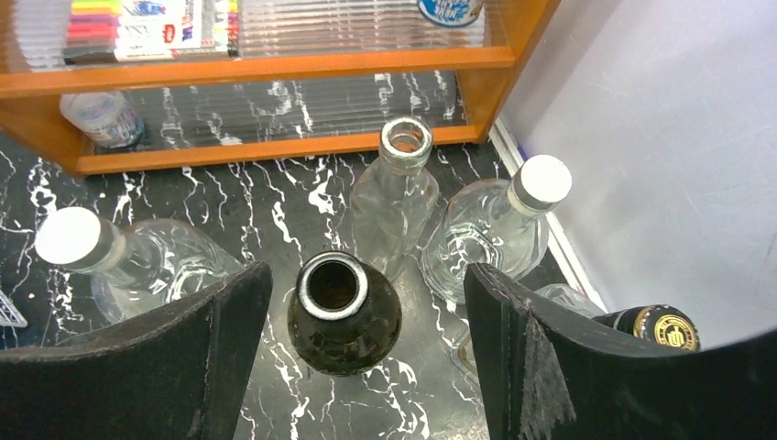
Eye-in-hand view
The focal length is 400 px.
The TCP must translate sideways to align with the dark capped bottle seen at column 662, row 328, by 12.6cm to the right.
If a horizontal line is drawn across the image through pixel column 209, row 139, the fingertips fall below it.
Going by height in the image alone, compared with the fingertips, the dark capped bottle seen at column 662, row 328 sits lower.
